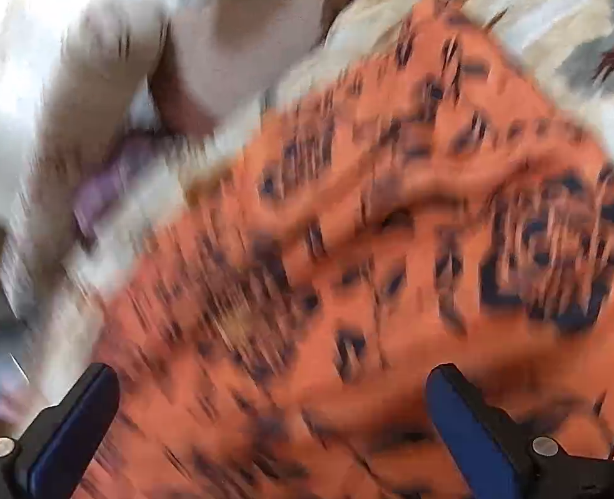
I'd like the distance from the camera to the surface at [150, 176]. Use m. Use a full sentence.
In this image, the depth of the surface at [150, 176] is roughly 0.593 meters.
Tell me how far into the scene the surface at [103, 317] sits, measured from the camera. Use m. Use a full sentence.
The surface at [103, 317] lies at roughly 0.393 meters from the camera.
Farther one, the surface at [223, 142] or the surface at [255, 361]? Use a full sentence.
Of the two, the surface at [223, 142] and the surface at [255, 361], the farther is the surface at [223, 142].
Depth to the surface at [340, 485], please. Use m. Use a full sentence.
From the viewpoint of this photo, the surface at [340, 485] is 0.135 meters away.
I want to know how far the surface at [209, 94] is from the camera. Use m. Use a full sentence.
Along the camera's viewing axis, the surface at [209, 94] is 0.532 meters out.
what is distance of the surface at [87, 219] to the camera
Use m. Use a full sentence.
Along the camera's viewing axis, the surface at [87, 219] is 0.603 meters out.
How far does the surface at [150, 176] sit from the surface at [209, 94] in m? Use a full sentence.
Going straight from the surface at [209, 94] to the surface at [150, 176] covers 0.171 meters.
